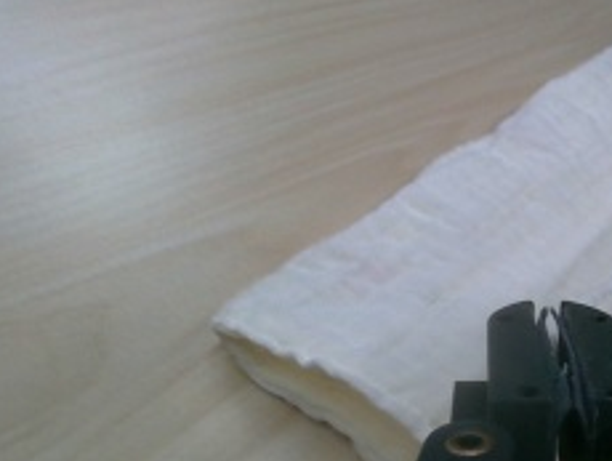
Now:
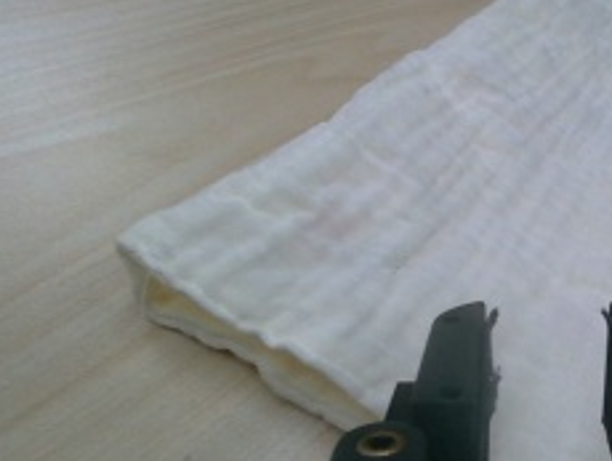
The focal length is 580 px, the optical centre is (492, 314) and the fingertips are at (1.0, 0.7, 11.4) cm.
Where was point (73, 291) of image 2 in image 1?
[198, 378]
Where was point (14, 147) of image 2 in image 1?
[154, 248]
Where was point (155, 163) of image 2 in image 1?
[269, 258]
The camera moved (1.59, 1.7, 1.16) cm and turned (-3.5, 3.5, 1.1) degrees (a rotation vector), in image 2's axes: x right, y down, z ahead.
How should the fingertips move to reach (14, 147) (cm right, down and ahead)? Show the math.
Same point in image 1: (154, 248)
Lens distortion: small
Without the rotation = (154, 248) rotated by (3.5, -3.5, -1.1) degrees = (100, 216)
Parallax in x = 100 - 14 = 86 px
Pixels from centre = 100 - 492 = -392 px
Depth = (focal length · move right - pixels from centre · move ahead) / parallax = (580 · 1.59 - (-392) · 1.16) / 86 = (922.2 - (-454.72)) / 86 = 1376.92 / 86 = 16.0 cm
Right of the camera ≈ -13.4 cm
Down from the camera ≈ -4.7 cm
From the fingertips = (right, down, depth) - fingertips = (-13.4, -4.7, 16.0) - (1.0, 0.7, 11.4) = (-14.4, -5.4, 4.6) cm
Between the fingers? no
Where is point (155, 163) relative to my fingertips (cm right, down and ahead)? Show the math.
Same point in image 1: (269, 258)
Lens distortion: small
Without the rotation = (269, 258) rotated by (3.5, -3.5, -1.1) degrees = (224, 225)
Parallax in x = 224 - 155 = 69 px
Pixels from centre = 224 - 492 = -268 px
Depth = (focal length · move right - pixels from centre · move ahead) / parallax = (580 · 1.59 - (-268) · 1.16) / 69 = (922.2 - (-310.88)) / 69 = 1233.08 / 69 = 17.9 cm
Right of the camera ≈ -10.6 cm
Down from the camera ≈ -4.7 cm
From the fingertips = (right, down, depth) - fingertips = (-10.6, -4.7, 17.9) - (1.0, 0.7, 11.4) = (-11.6, -5.4, 6.5) cm
Between the fingers? no
